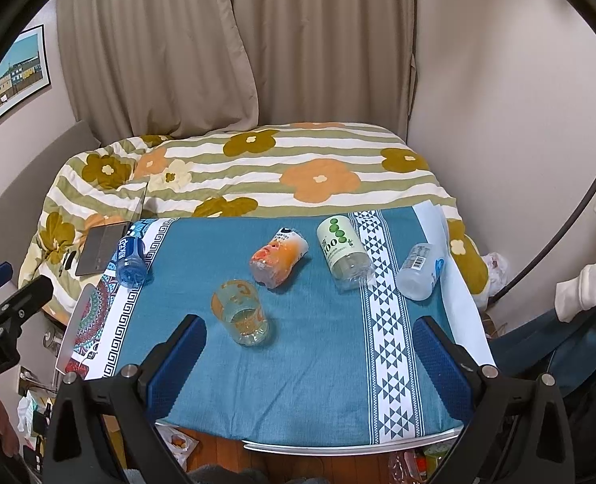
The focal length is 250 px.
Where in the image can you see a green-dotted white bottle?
(343, 252)

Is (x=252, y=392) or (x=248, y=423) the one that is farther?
(x=252, y=392)

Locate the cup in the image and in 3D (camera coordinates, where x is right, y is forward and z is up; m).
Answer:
(240, 312), at (-0.067, 0.275, -0.082)

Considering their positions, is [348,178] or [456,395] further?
[348,178]

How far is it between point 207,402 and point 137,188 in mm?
1074

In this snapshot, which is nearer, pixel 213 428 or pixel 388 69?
pixel 213 428

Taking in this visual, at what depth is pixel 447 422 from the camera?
20.8 centimetres

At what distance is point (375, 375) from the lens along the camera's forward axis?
27.2 cm

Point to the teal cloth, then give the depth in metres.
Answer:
[319,356], 0.299 metres

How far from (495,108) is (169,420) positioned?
1.130 metres

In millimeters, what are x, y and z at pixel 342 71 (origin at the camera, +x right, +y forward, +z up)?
(239, 1118, 950)

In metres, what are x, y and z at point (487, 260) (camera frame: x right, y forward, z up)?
(0.645, 0.657, -0.058)

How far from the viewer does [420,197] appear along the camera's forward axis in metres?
0.716

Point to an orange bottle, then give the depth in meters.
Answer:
[278,260], 0.346 meters

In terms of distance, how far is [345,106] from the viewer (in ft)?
4.191

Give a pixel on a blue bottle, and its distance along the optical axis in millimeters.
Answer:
(130, 260), 360 millimeters

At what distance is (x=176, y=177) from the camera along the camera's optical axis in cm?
100.4

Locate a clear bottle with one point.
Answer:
(419, 270)

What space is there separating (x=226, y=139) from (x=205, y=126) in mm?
326

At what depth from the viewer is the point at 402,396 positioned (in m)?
0.247

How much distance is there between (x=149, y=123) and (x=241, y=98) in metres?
0.689

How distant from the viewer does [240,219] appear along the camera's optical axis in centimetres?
49.4

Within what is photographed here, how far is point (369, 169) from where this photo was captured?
886 mm
